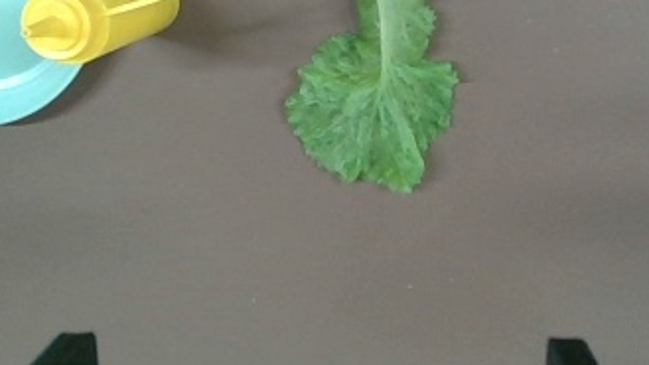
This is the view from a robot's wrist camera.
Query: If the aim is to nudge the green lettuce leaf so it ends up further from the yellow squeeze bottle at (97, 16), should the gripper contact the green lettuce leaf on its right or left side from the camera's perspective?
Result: Left
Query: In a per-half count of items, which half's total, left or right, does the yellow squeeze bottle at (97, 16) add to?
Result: Left
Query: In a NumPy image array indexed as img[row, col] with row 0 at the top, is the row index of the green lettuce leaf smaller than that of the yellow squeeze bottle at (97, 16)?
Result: No
